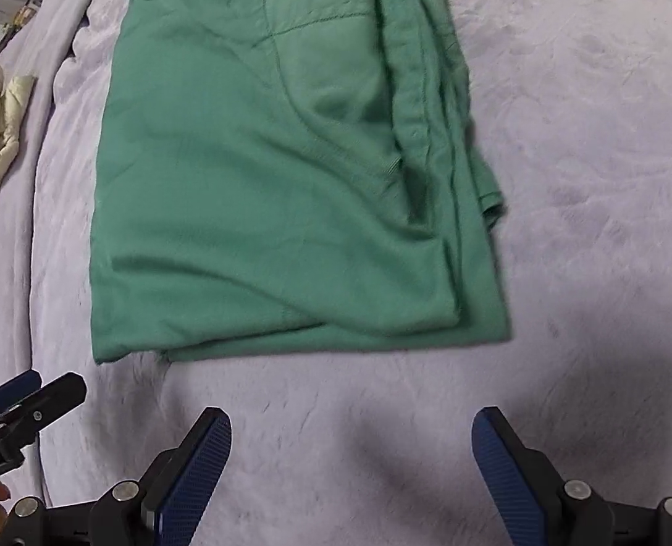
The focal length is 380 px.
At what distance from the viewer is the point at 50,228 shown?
0.361m

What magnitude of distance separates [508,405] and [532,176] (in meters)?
0.099

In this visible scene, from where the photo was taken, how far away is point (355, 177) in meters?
0.155

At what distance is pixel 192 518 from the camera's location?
7.2cm

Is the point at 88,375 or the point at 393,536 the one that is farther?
the point at 88,375

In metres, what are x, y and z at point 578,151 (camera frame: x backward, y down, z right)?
(-0.138, -0.057, 0.106)

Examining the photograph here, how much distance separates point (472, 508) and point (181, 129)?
24.7 centimetres

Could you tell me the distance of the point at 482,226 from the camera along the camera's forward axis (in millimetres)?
146

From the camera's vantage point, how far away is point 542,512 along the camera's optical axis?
0.057 metres

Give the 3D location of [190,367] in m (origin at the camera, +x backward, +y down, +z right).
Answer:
(-0.226, 0.058, -0.094)

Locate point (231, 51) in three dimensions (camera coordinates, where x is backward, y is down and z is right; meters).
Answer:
(-0.193, -0.133, -0.062)

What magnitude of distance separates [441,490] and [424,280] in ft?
0.298

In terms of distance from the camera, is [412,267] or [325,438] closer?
[412,267]

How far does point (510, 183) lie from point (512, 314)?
0.193 ft

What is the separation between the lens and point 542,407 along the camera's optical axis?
0.131m

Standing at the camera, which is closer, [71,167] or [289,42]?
[289,42]

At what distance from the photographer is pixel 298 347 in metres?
0.182

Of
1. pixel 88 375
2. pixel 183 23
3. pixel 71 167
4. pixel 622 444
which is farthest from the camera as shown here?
pixel 71 167

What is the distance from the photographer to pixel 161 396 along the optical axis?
0.233m

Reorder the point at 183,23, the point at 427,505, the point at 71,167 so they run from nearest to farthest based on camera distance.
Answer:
1. the point at 427,505
2. the point at 183,23
3. the point at 71,167

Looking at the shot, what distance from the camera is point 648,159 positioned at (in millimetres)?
119

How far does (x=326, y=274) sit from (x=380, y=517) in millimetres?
115

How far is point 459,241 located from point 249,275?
0.301 ft
